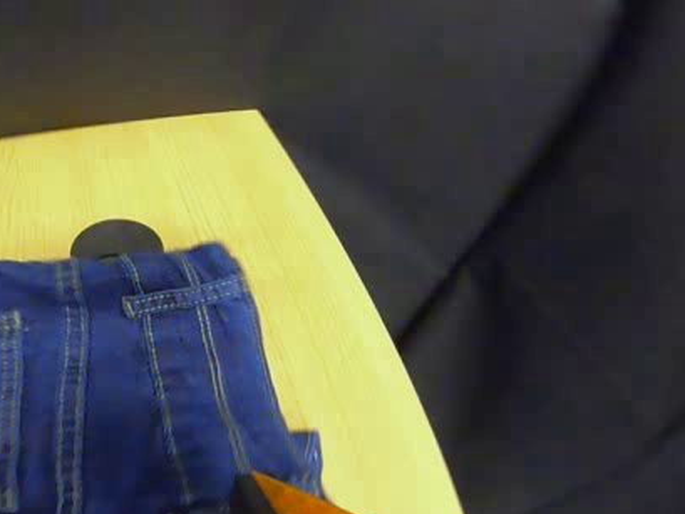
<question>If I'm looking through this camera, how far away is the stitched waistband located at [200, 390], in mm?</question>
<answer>217</answer>
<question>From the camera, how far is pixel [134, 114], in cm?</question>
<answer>36.3</answer>
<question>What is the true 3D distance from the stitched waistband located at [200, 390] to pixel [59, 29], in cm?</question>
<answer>24.1</answer>
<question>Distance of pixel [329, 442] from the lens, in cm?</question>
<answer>25.4</answer>
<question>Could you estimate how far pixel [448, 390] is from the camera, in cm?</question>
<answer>55.8</answer>
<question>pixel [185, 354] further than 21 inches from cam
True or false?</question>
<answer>False.</answer>
